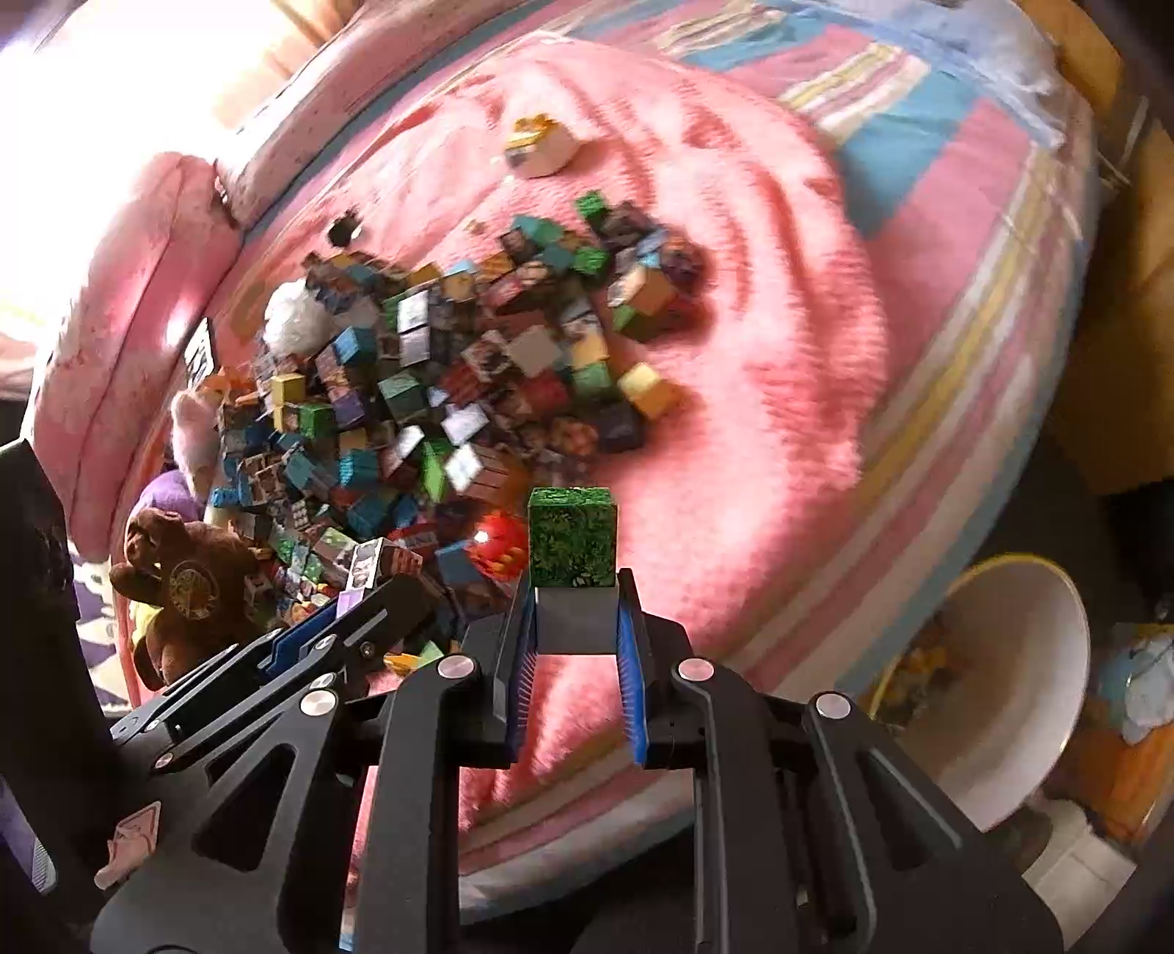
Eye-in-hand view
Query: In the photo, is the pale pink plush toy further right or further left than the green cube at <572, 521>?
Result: left
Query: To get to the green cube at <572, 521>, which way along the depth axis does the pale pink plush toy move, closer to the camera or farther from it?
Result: closer
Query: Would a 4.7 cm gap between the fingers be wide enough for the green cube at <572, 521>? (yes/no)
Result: Yes
